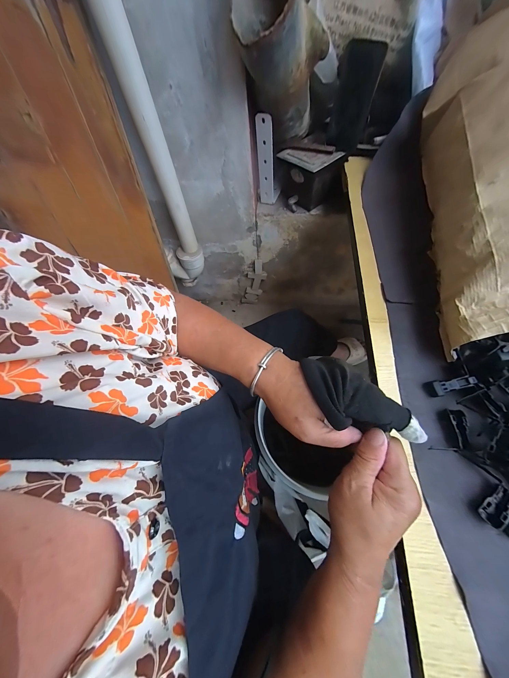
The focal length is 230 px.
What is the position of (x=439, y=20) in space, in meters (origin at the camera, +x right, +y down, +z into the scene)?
(0.362, -0.623, 0.444)

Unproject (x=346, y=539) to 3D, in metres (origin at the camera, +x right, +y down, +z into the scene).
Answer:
(0.076, 0.165, 0.186)

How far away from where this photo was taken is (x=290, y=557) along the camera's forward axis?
0.32 m

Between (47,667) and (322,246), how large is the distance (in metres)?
0.80

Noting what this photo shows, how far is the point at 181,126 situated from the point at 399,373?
0.63 m

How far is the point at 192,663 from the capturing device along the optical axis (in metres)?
0.15

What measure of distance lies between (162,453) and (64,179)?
2.134 ft

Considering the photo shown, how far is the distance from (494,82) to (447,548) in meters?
0.66

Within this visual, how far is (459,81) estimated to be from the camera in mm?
424

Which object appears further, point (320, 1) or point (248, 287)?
point (248, 287)

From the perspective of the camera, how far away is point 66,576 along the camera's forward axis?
124 mm

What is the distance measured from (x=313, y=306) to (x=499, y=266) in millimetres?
730

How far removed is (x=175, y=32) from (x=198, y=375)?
1.874 feet

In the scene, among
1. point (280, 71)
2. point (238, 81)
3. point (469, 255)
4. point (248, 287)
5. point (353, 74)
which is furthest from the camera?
point (248, 287)

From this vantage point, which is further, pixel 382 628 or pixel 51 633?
pixel 382 628

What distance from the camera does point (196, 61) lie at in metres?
0.41

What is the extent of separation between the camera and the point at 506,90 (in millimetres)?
335

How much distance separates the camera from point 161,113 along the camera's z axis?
0.47m

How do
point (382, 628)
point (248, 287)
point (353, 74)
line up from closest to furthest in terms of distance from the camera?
point (353, 74) < point (382, 628) < point (248, 287)

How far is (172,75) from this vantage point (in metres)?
0.42

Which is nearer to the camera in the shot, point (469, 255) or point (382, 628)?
point (469, 255)

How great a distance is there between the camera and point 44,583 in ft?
0.38

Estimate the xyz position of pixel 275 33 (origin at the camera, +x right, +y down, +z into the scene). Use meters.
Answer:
(0.028, -0.407, 0.303)
